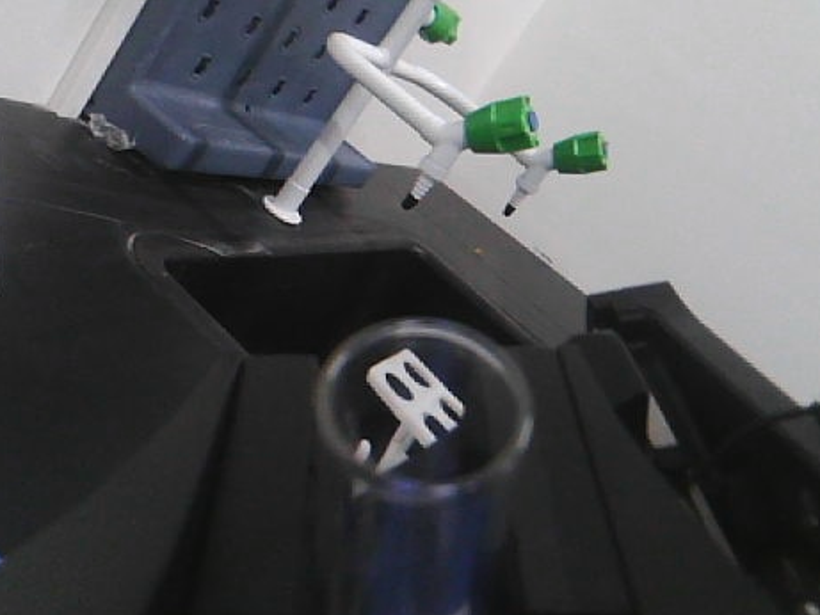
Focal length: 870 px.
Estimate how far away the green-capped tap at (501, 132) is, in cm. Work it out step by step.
True span ≈ 4.0 cm
Opposite edges: (497, 101), (505, 152)
Apparent span = √((505 − 497)² + (152 − 101)²) = 52 px
Distance from the camera = focal length × true span ÷ apparent span = 870 × 4.0 ÷ 52 = 66.9 cm
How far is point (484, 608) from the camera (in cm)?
8.3
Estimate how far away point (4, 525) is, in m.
0.356
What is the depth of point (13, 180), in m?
0.609
